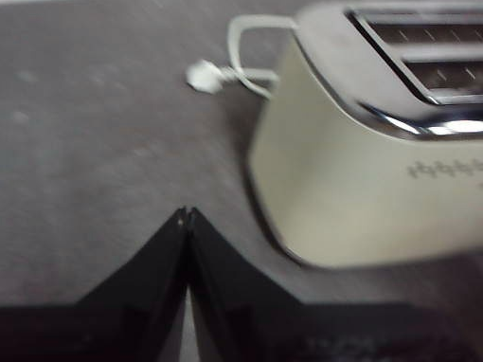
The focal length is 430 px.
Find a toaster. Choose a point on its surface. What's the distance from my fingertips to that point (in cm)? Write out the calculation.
Where the fingertips would meet: pixel (190, 238), depth ≈ 12.3 cm
Toaster: pixel (366, 158), depth ≈ 26.7 cm
Ahead = object depth - fingertip depth = 26.7 - 12.3 = 14.4 cm
Right of the fingertips ≈ 11.0 cm
Down from the fingertips ≈ -1.5 cm
Distance = √(ahead² + right² + down²) = √(14.4² + 11.0² + (-1.5)²) = 18.2 cm
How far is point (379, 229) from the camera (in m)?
0.313
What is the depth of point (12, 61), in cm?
54.1
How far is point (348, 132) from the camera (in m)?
0.264
